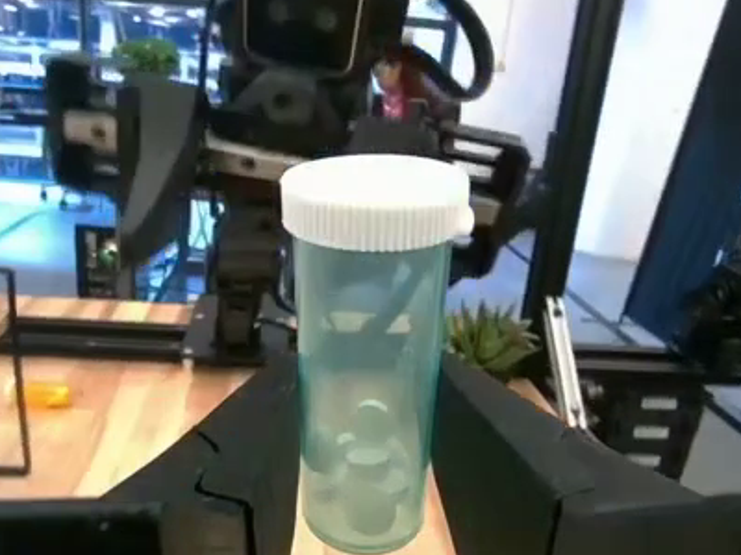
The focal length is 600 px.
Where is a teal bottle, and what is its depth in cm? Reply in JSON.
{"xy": [367, 374], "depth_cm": 9.2}
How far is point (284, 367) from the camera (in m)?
0.10
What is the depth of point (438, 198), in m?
0.08
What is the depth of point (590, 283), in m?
3.79
